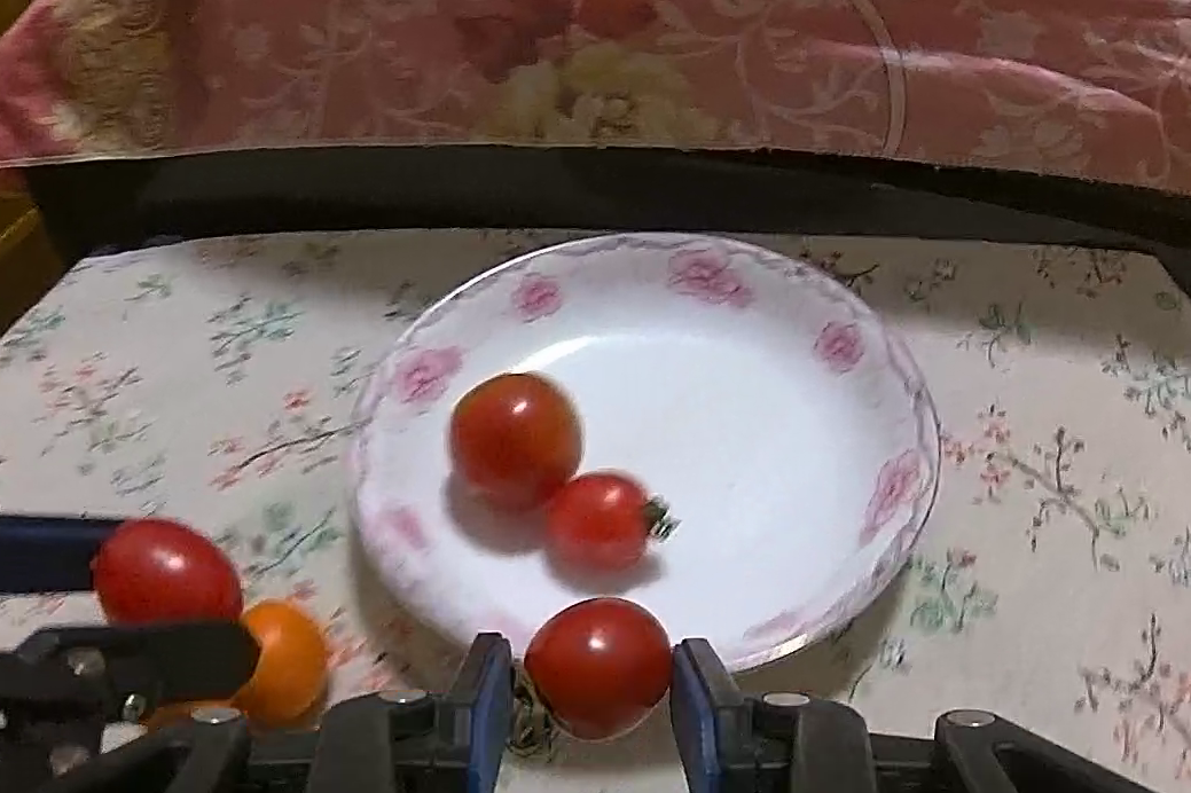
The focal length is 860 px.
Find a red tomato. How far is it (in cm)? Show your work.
Location: (594, 664)
Edge pixels: (551, 713), (650, 614)
Size in pixels = sqrt((650 - 551)**2 + (713 - 614)**2) = 140 px
Real size ~ 2.4 cm
Distance from the camera = focal length * real size / size in pixels = 860 * 2.4 / 140 = 14.7 cm
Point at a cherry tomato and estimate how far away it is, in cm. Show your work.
Location: (518, 441)
Edge pixels: (468, 484), (563, 393)
Size in pixels = sqrt((563 - 468)**2 + (484 - 393)**2) = 132 px
Real size ~ 4.0 cm
Distance from the camera = focal length * real size / size in pixels = 860 * 4.0 / 132 = 26.1 cm
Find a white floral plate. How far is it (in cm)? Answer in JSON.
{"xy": [722, 374], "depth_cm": 30.3}
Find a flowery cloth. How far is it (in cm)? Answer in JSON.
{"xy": [1110, 575], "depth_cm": 24.0}
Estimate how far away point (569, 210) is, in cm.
35.5
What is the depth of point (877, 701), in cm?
22.7
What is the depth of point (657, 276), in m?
0.319
